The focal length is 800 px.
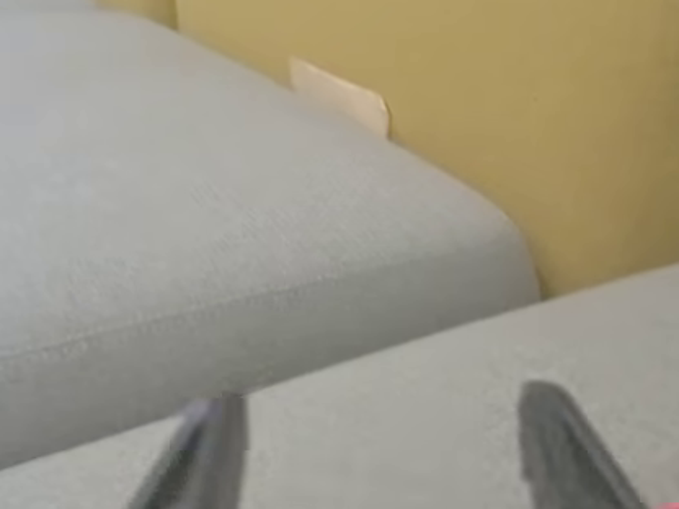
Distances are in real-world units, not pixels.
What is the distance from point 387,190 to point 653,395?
0.369 metres

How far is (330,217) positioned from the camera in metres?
0.654

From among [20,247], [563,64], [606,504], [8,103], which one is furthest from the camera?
[8,103]

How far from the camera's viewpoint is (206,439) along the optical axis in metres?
0.096

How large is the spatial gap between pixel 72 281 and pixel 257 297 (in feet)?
0.410

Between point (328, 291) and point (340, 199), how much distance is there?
0.352 feet

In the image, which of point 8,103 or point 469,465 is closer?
point 469,465

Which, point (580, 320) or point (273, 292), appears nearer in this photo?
point (580, 320)

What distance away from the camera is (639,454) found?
1.107 feet

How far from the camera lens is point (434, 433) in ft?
1.171

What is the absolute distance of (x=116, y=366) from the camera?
52.5cm

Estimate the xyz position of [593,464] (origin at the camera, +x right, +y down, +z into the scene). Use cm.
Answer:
(2.8, 2.3, 8.5)

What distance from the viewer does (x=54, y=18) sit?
1367mm

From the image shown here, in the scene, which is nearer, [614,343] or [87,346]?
[614,343]

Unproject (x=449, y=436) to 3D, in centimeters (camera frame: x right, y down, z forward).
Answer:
(5.0, 8.3, 35.4)

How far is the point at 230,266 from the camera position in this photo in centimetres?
58.7

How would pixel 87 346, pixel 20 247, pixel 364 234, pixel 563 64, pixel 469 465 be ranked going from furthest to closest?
pixel 563 64 → pixel 364 234 → pixel 20 247 → pixel 87 346 → pixel 469 465

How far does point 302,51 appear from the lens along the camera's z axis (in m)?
1.122

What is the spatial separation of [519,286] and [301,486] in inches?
16.91

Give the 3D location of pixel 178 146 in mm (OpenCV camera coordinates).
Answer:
(-146, -98, 754)

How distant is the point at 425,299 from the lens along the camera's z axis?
2.094 ft

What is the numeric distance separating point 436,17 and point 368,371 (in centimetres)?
53.8

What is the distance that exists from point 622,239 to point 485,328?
0.287m
